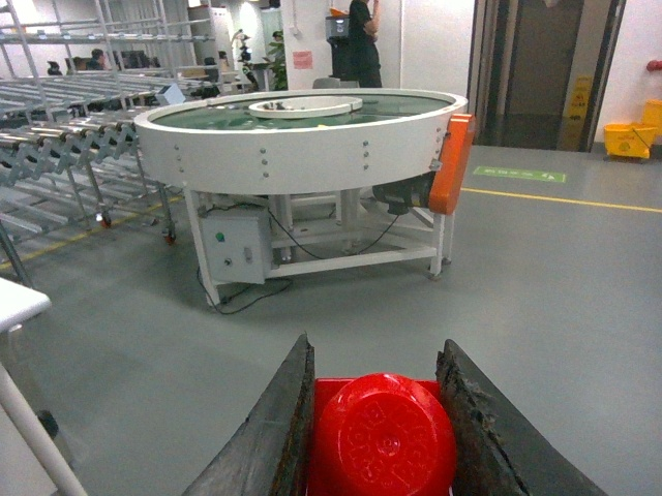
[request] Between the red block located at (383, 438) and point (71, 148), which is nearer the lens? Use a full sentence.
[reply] Measured from the camera, the closer of point (71, 148) and the red block located at (383, 438) is the red block located at (383, 438).
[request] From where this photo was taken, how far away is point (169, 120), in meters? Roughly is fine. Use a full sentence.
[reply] The range from the camera to point (169, 120) is 2.14 m.
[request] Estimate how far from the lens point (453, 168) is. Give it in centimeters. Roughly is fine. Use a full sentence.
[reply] Along the camera's viewing axis, point (453, 168) is 174 cm out.
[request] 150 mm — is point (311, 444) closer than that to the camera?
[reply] Yes.
